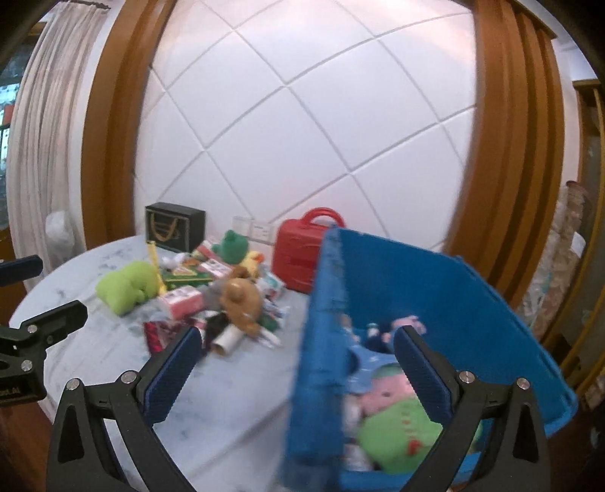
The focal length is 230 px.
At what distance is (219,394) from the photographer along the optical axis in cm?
39.7

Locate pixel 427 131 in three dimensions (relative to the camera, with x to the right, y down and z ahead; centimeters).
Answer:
(46.6, -45.6, 65.4)

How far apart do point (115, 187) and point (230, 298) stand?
2.993 feet

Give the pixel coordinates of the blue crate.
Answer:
(435,302)

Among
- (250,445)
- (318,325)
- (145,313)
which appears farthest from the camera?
(145,313)

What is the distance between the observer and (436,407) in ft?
0.210

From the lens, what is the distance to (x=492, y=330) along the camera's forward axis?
0.336 metres

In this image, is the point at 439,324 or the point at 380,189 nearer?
the point at 439,324

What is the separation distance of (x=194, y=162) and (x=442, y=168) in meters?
0.983

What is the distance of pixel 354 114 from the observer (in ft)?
2.257

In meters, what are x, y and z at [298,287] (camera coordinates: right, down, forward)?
(0.001, 0.100, 0.784)

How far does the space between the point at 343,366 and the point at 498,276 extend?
2.861 feet

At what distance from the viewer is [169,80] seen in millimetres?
715

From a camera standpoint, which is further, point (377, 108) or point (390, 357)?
point (377, 108)

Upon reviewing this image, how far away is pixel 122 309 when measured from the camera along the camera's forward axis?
47.6cm

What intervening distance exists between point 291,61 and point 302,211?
59.9cm

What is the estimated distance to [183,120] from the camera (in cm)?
78.8

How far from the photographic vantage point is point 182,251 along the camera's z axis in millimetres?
877
